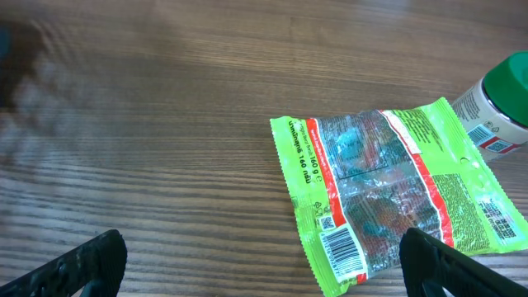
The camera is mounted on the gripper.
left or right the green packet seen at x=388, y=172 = right
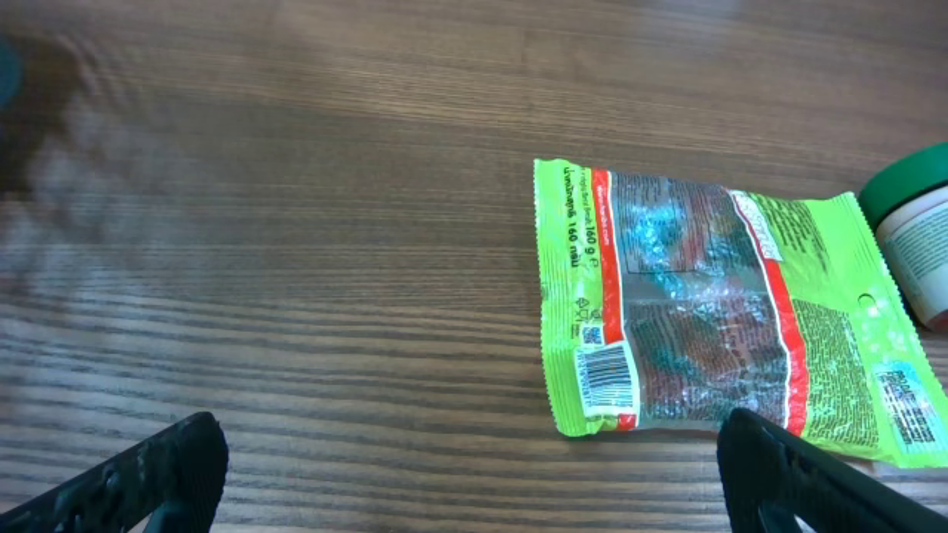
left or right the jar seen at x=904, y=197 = right
